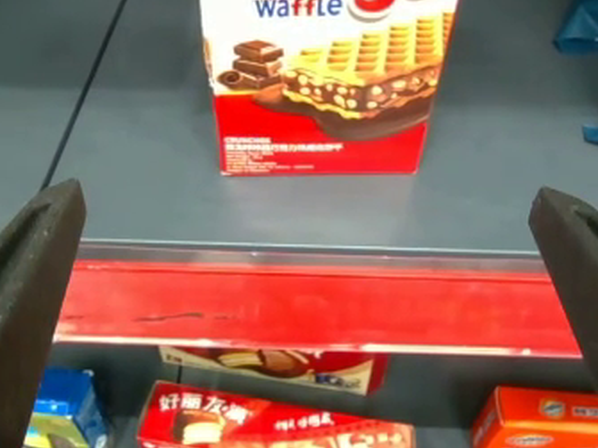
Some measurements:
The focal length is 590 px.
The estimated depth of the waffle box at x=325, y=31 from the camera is 0.233 m.
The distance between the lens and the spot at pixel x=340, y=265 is 0.252 m.
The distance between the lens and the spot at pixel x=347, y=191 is 0.279 m.
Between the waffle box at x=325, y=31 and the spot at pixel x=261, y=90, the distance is 0.037 m.
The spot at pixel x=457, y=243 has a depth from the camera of 0.260 m.
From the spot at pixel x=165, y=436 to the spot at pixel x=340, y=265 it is 0.325 m.
